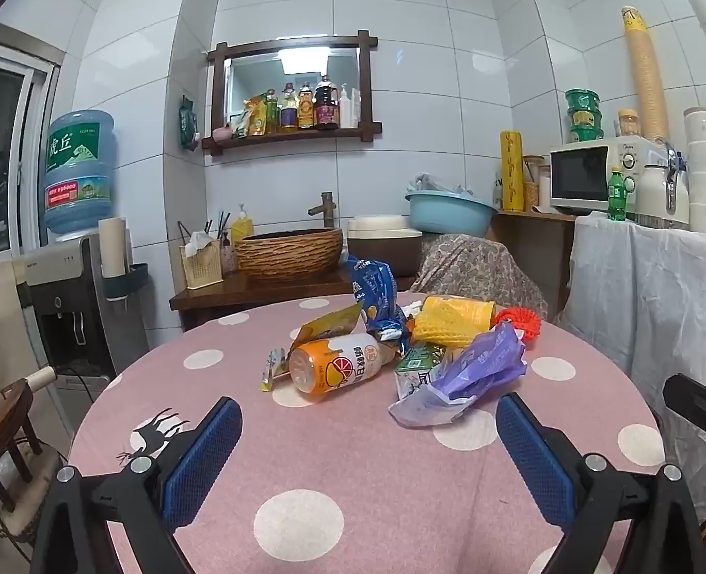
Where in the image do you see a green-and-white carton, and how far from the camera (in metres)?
(413,368), 0.305 metres

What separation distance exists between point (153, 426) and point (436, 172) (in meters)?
1.40

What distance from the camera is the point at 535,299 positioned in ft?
3.46

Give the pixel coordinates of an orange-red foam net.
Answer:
(520,323)

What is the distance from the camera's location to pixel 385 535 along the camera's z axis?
0.17 meters

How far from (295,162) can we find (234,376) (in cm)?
108.9

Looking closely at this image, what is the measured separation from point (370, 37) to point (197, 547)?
1.66m

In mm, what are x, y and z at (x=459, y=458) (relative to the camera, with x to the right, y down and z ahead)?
(94, 151, 241)

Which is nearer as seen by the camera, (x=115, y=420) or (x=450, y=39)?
(x=115, y=420)

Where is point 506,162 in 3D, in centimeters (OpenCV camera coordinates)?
(65.0, -54.7, 118.0)

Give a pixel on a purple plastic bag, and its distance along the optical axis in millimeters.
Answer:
(471, 368), 268 millimeters

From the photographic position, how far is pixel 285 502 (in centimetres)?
20.4

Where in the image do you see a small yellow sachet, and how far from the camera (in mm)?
[271, 368], 386 mm

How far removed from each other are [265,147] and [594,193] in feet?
4.21

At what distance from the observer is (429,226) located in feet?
3.50

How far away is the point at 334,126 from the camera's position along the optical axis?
116.3 cm

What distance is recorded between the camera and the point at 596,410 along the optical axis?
261 millimetres

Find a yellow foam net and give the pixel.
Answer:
[445, 325]

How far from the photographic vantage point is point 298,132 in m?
1.16

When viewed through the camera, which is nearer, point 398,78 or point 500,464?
point 500,464

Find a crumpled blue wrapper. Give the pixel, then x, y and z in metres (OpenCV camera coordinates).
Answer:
(375,291), at (0.029, 0.005, 0.401)

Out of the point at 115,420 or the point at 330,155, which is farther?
the point at 330,155

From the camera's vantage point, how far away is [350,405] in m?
0.34
